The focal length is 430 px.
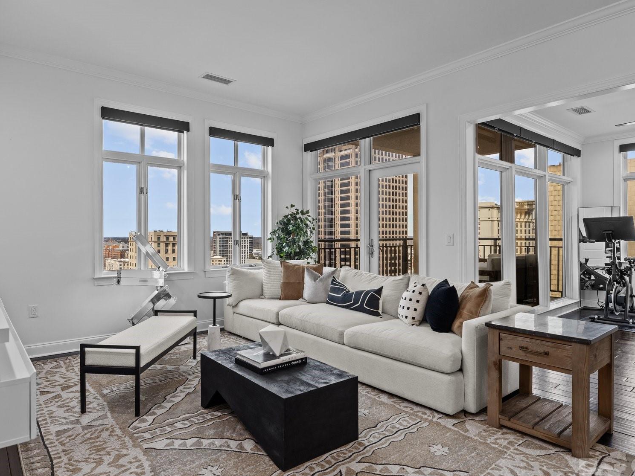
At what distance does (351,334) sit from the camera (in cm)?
326

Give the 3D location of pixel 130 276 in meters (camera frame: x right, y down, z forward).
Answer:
(-1.83, 0.38, 4.03)

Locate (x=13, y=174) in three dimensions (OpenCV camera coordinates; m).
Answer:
(-2.77, -0.58, 3.70)

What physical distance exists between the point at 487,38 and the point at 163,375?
393 cm

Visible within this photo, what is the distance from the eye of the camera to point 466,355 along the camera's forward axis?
2.71 meters

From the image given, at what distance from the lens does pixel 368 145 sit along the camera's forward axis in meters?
5.56

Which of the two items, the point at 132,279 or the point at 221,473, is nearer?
the point at 221,473

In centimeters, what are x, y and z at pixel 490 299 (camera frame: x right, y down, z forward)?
(117, 42, 303)

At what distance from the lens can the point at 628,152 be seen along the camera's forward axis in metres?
7.08

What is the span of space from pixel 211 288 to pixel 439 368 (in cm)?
318

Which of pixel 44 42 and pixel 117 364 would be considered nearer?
pixel 117 364

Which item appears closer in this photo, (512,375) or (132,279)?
(512,375)

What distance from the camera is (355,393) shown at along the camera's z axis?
232cm

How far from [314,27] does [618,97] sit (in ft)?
12.6

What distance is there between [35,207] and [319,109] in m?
3.63

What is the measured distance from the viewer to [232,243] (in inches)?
215

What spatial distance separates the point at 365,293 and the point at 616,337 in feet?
10.3

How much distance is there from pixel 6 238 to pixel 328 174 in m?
3.83

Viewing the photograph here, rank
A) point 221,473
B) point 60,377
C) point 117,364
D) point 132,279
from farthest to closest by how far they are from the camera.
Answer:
point 132,279 > point 60,377 > point 117,364 > point 221,473

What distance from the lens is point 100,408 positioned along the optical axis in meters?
2.65

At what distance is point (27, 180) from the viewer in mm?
3792

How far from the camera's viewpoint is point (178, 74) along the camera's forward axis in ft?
14.7

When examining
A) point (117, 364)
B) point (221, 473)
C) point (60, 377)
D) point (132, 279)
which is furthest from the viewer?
point (132, 279)
